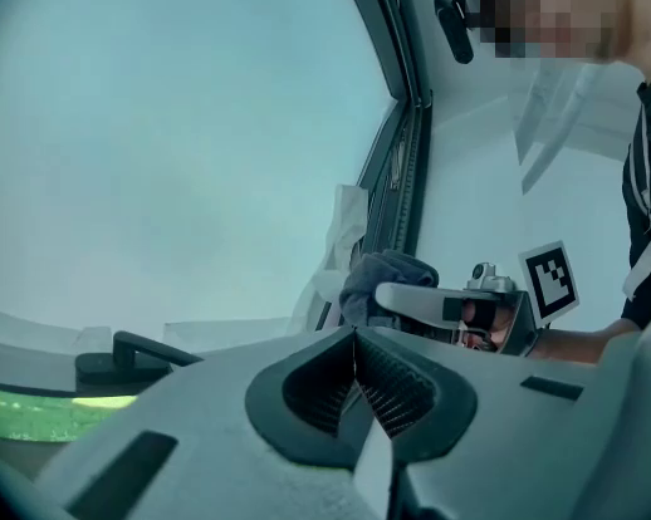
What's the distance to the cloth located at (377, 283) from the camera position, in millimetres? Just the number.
172
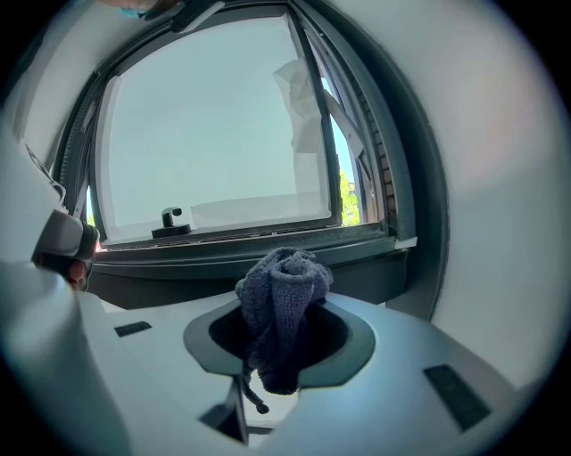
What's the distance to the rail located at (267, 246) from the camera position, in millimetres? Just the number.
132
